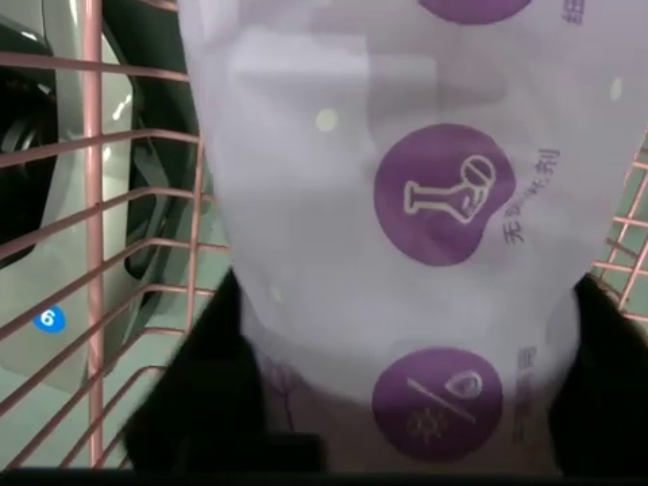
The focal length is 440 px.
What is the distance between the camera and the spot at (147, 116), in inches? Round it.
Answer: Around 23 inches
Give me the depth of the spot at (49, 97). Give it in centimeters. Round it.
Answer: Around 61 centimeters
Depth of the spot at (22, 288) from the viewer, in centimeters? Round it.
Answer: Around 63 centimeters
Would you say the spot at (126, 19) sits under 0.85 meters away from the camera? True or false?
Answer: True
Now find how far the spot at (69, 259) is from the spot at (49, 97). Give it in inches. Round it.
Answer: Around 8 inches
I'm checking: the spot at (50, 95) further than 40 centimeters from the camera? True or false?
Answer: True
